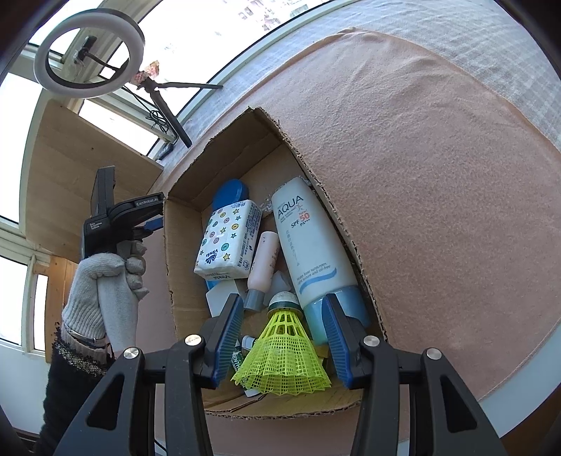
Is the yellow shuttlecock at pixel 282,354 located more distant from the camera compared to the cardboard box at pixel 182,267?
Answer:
no
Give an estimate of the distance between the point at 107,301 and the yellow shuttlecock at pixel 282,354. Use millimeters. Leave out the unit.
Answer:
216
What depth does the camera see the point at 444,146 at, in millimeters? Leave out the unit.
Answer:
142
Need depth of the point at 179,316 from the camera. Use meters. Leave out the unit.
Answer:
0.187
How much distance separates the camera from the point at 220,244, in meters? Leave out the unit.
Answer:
0.188
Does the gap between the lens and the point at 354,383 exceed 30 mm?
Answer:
yes
